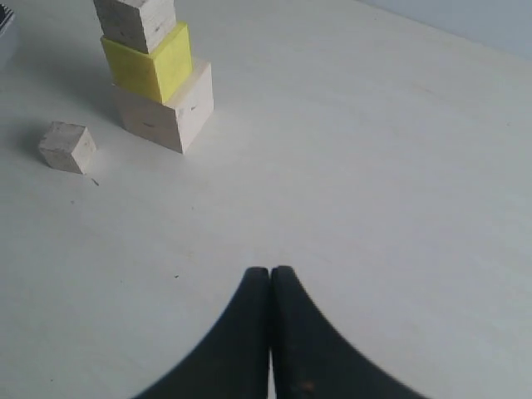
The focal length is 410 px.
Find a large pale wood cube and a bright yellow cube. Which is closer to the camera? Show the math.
Large pale wood cube: pixel (170, 124), depth ≈ 45.9 cm
Bright yellow cube: pixel (152, 75), depth ≈ 40.1 cm
Comparison: 40.1 < 45.9
Closer: bright yellow cube
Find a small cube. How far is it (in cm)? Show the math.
Position in the image: (67, 145)
Edge pixels: (63, 169), (72, 124)
Apparent size = √((72 − 63)² + (169 − 124)²) = 46 px
True size ≈ 5.2 cm
Depth = focal length × true size / apparent size = 410 × 5.2 / 46 = 46.3 cm
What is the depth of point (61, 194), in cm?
46.3
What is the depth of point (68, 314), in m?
0.40
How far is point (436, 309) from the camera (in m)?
0.42
